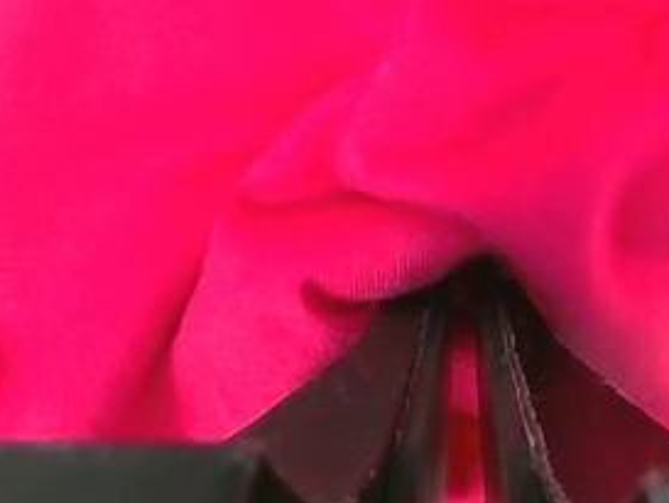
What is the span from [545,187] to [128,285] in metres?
0.062

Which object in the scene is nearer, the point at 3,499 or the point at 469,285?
the point at 3,499

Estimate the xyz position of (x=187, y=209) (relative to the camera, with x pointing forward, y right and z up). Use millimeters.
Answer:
(139, -20, 6)

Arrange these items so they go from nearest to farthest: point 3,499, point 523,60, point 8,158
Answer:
point 3,499
point 523,60
point 8,158

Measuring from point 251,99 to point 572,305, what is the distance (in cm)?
5.1

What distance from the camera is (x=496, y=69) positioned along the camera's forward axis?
11.8 centimetres

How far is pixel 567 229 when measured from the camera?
12.1cm

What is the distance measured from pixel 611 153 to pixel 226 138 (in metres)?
0.052

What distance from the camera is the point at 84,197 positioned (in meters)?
0.139

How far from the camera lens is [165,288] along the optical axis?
0.472ft

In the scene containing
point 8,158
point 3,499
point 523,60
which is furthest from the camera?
point 8,158

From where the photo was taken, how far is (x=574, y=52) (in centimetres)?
11.8

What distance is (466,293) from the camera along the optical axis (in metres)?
0.130

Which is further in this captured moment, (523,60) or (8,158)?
(8,158)

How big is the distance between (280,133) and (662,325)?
57 mm

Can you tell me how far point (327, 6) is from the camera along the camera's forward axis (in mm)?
124

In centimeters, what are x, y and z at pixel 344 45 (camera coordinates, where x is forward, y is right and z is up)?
(12.6, 0.1, 2.7)

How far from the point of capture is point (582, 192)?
0.394ft

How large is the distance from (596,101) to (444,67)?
0.79 inches

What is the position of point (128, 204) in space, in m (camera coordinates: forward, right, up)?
(0.140, -0.028, 0.007)

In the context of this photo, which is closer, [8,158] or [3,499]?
[3,499]

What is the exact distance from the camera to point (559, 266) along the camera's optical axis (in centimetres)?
12.2

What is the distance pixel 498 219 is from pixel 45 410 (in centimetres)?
7.6
